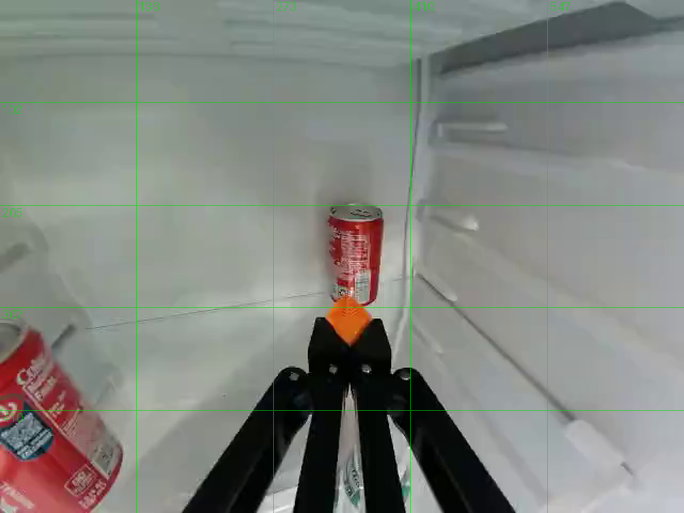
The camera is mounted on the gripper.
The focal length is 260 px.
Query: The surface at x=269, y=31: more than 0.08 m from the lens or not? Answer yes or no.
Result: Yes.
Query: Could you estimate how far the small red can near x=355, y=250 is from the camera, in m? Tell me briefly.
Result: The small red can near x=355, y=250 is at a depth of 0.250 m.
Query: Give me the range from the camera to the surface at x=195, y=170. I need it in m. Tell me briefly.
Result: Relative to the camera, the surface at x=195, y=170 sits at a depth of 0.233 m.
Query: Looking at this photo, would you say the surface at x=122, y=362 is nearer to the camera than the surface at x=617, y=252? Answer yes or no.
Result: No.
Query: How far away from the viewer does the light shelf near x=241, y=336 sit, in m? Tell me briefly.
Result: From the lens, the light shelf near x=241, y=336 is about 0.321 m away.
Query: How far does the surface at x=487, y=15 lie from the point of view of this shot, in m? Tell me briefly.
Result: The estimated depth of the surface at x=487, y=15 from the camera is 0.109 m.
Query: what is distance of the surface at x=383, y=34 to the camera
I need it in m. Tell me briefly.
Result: The camera sees the surface at x=383, y=34 at a depth of 0.141 m.
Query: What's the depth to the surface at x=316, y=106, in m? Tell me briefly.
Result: The surface at x=316, y=106 has a depth from the camera of 0.240 m.
